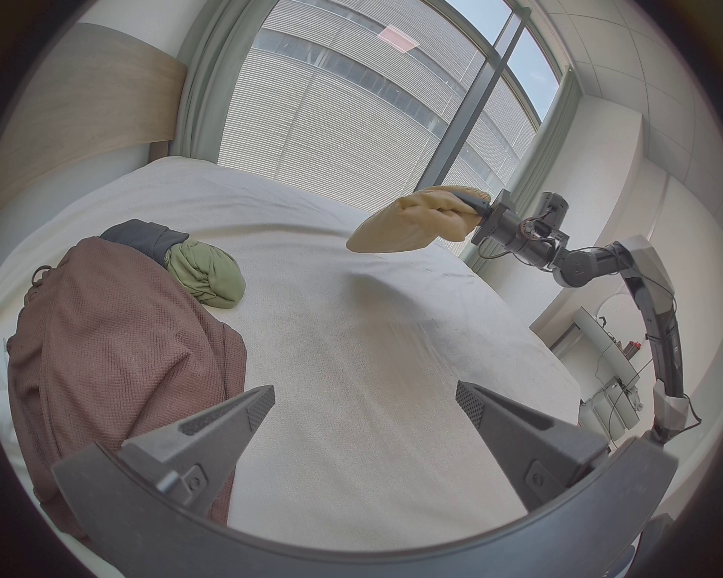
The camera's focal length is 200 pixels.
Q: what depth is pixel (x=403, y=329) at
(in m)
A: around 0.374 m
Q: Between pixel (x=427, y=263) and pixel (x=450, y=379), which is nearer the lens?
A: pixel (x=450, y=379)
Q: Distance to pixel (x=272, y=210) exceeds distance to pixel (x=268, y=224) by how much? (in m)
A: around 0.093 m
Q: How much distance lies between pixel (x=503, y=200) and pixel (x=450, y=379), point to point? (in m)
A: around 0.324 m
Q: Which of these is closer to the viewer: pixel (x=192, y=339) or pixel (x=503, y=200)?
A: pixel (x=192, y=339)
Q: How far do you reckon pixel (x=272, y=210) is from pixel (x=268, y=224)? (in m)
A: around 0.127 m
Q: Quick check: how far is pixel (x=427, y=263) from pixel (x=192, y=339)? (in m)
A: around 0.831 m
